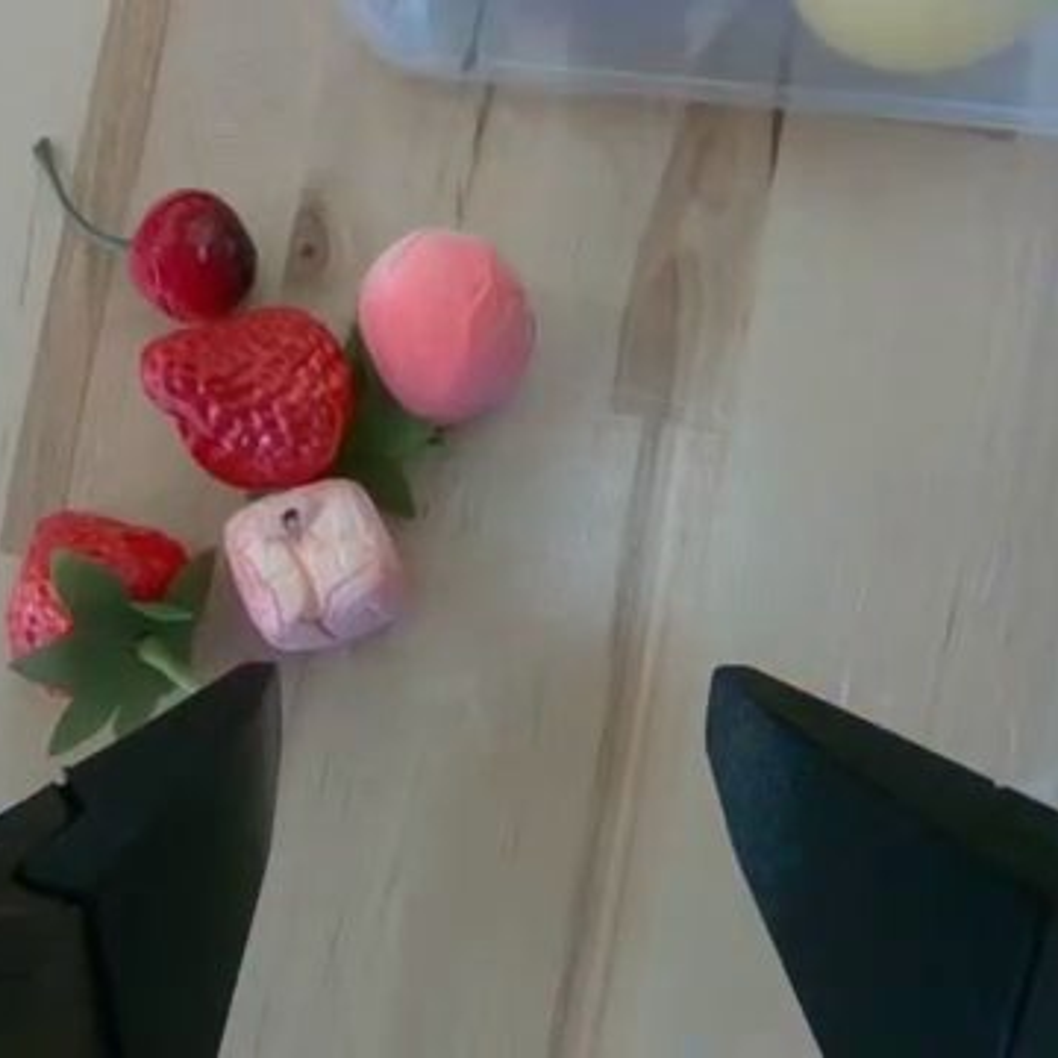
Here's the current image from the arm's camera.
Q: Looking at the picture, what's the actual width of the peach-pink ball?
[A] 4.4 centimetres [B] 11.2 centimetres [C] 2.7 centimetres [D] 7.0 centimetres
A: [C] 2.7 centimetres
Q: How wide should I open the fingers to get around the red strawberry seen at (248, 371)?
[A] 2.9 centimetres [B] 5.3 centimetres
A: [A] 2.9 centimetres
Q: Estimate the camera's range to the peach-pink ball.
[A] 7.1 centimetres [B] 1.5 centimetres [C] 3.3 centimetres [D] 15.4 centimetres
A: [D] 15.4 centimetres
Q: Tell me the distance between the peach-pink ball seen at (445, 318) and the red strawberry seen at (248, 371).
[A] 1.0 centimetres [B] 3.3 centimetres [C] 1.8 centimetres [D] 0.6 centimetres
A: [B] 3.3 centimetres
